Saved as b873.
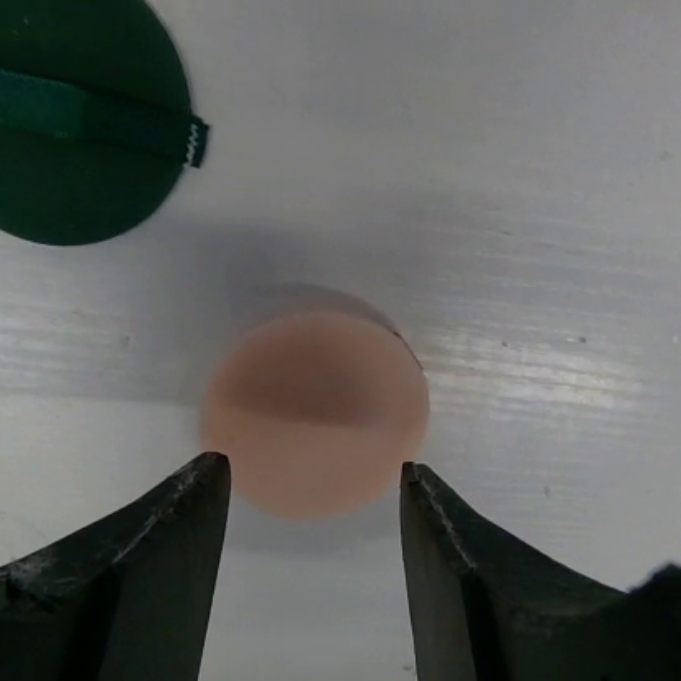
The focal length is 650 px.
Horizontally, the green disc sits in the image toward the left.
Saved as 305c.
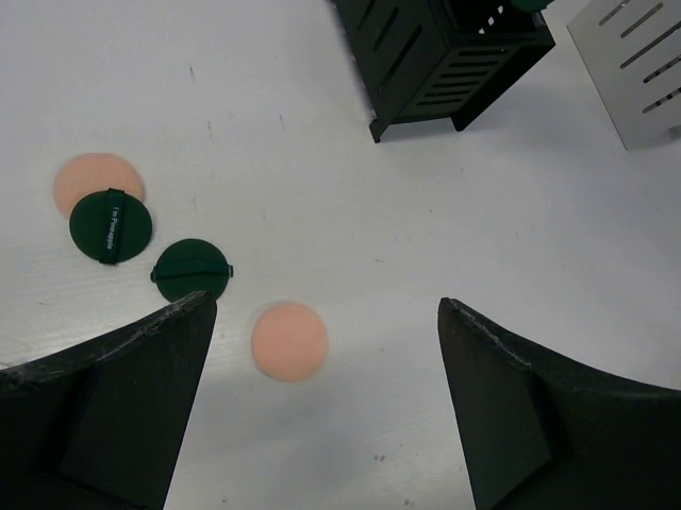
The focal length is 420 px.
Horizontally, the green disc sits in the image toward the left.
